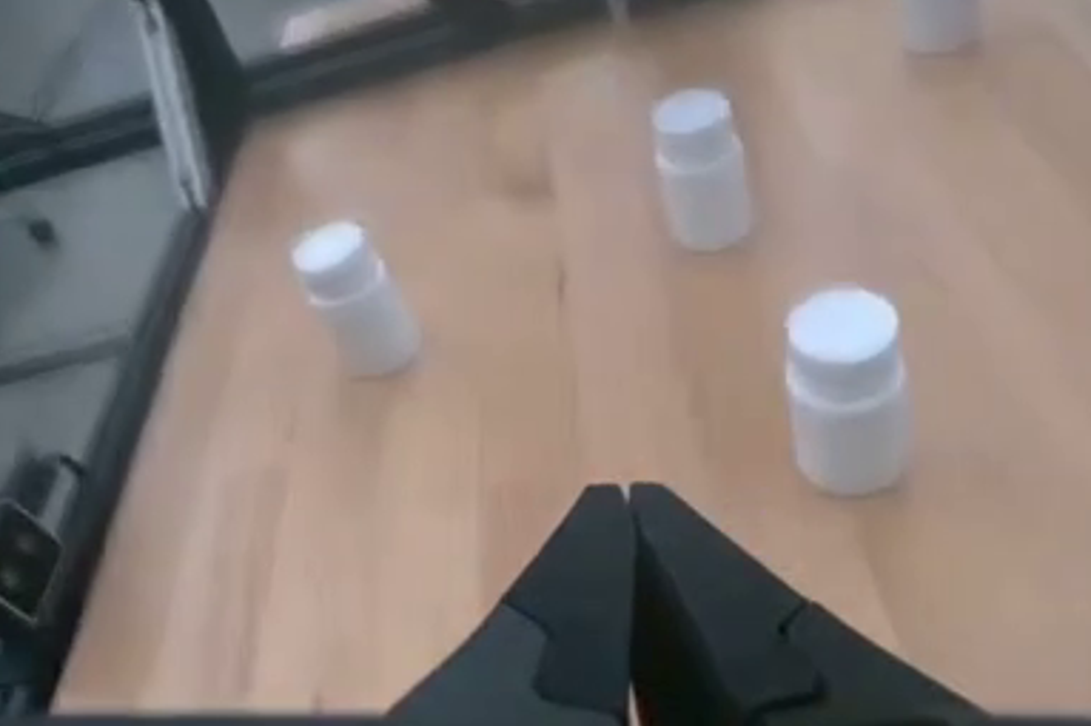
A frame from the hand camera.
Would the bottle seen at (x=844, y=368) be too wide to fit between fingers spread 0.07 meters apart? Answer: No.
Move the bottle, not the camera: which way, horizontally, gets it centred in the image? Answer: Left.
